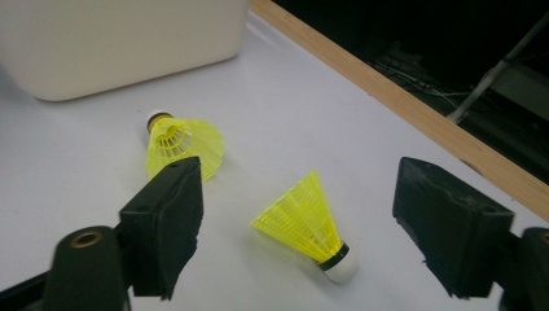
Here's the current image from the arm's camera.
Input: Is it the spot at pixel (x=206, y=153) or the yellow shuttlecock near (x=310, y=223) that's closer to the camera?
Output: yellow shuttlecock near (x=310, y=223)
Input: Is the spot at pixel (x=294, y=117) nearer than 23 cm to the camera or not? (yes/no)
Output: No
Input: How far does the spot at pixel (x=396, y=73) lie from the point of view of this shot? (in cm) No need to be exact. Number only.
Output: 159
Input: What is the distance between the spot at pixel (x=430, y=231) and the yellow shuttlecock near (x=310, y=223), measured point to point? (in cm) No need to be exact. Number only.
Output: 12
